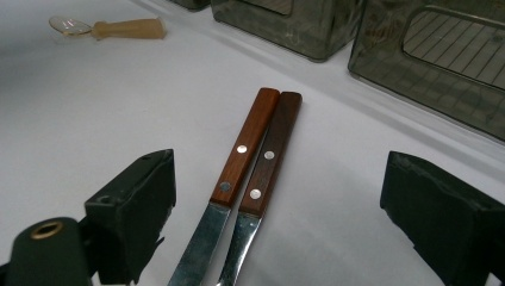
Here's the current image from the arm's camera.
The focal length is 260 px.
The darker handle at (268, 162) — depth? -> 0.150 m
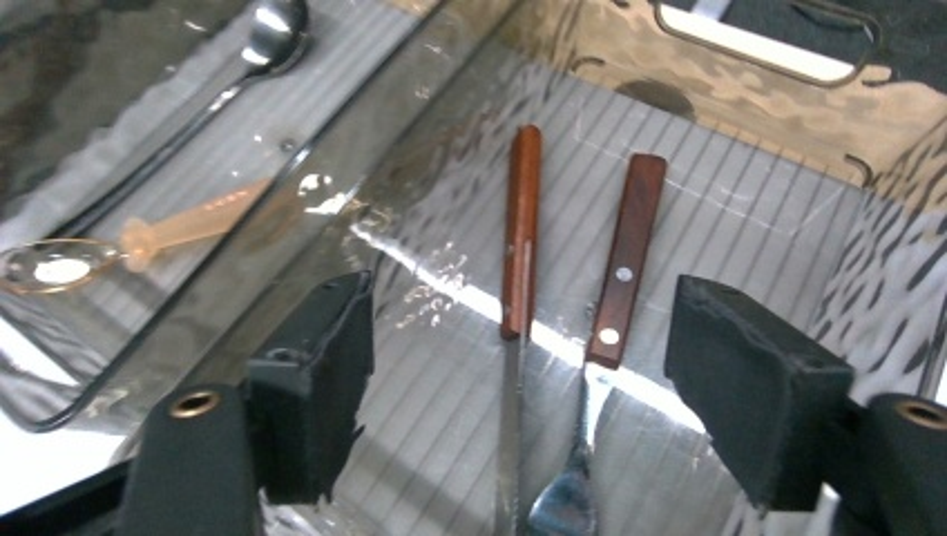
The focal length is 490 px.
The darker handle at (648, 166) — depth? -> 0.212 m
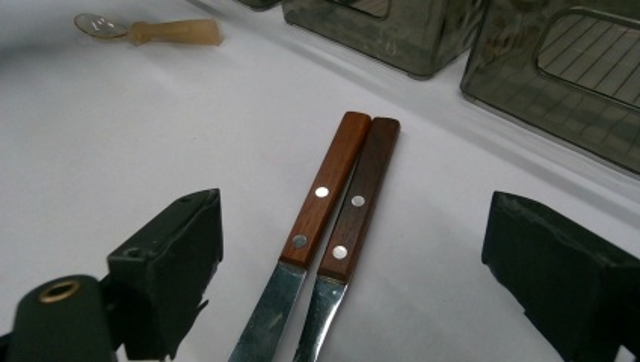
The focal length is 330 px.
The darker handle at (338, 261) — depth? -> 0.129 m
